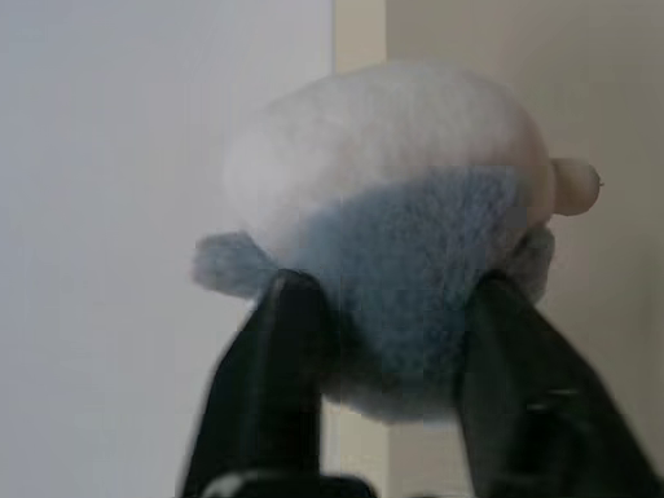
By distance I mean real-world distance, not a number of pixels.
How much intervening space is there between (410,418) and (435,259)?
28mm

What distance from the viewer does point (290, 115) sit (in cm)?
9.4

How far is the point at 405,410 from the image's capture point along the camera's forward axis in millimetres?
86

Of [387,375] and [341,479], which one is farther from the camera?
[387,375]

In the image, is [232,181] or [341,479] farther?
[232,181]

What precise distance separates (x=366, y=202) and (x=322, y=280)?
0.015 meters

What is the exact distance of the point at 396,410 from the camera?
0.086m

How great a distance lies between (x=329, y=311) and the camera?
0.085 m

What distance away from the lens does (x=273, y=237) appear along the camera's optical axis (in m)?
0.090

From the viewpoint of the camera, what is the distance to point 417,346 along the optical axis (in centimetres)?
8.0

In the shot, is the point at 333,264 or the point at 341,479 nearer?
the point at 341,479

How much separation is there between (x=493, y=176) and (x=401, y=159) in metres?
0.016

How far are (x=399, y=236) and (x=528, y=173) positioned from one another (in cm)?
2.8

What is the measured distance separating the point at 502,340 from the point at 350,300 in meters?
0.025

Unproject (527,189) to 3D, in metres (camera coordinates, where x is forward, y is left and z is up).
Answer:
(0.087, -0.034, 0.010)

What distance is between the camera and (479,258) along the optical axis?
0.265 feet

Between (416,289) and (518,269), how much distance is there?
0.069 feet

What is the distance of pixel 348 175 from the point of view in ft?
0.278

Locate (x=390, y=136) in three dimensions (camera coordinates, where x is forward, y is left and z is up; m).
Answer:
(0.086, -0.010, 0.019)

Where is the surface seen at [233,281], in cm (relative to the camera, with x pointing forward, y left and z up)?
(9.6, 1.8, -0.6)

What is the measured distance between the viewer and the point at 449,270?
0.264 feet
